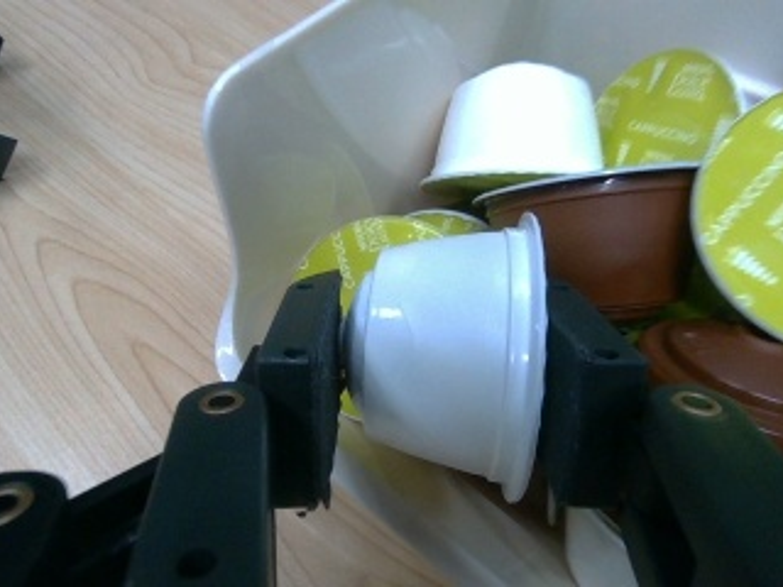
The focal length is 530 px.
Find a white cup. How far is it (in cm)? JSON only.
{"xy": [444, 333], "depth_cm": 8.5}
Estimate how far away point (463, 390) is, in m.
0.083
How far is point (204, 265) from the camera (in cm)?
20.5
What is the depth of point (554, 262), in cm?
9.6
